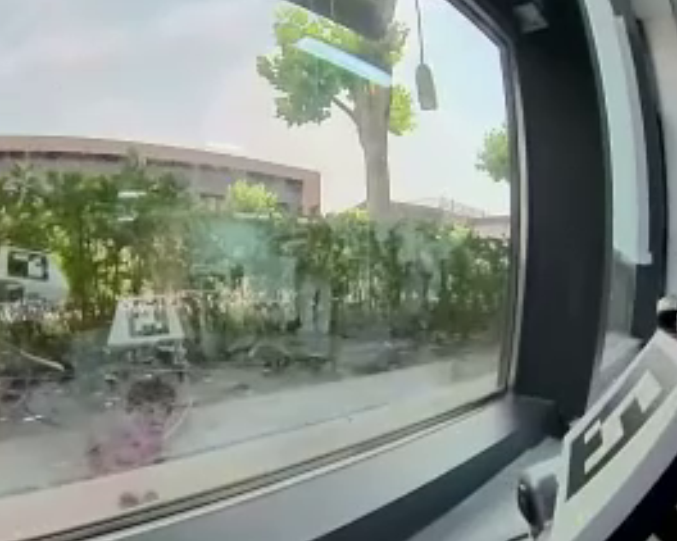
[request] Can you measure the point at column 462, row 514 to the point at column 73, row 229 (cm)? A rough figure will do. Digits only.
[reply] 41
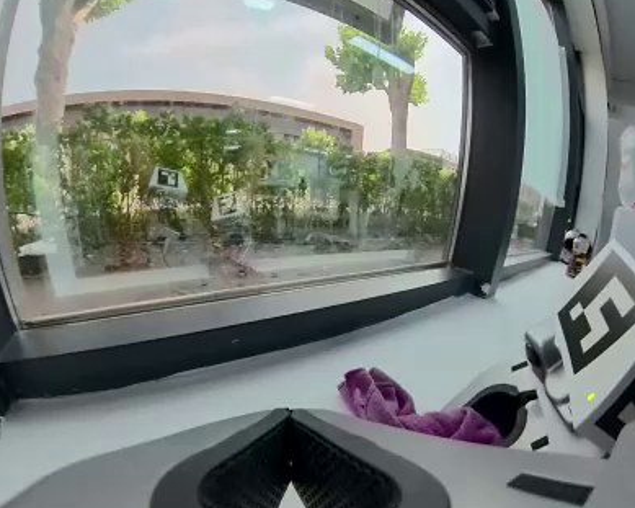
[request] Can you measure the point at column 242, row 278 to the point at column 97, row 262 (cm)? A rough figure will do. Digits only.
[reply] 20
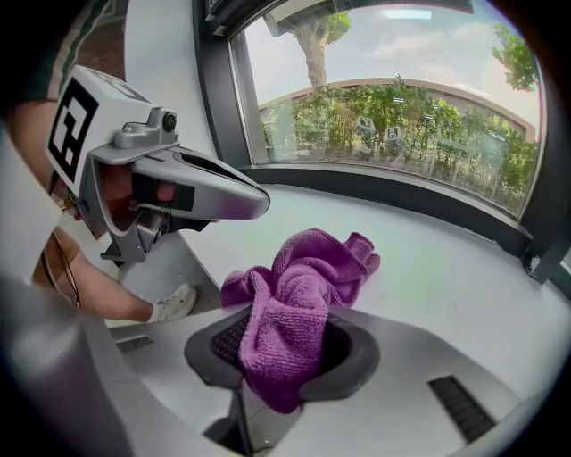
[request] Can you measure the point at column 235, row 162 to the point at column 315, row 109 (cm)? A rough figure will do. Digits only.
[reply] 33
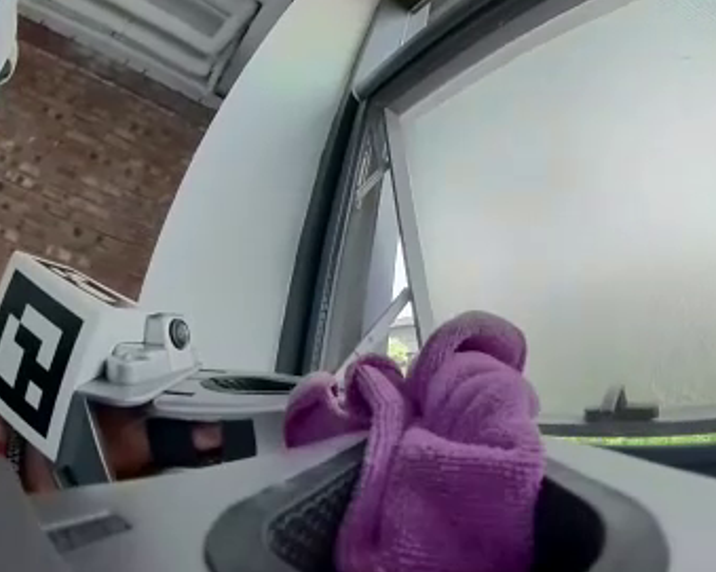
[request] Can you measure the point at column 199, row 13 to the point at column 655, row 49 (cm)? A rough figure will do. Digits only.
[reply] 201
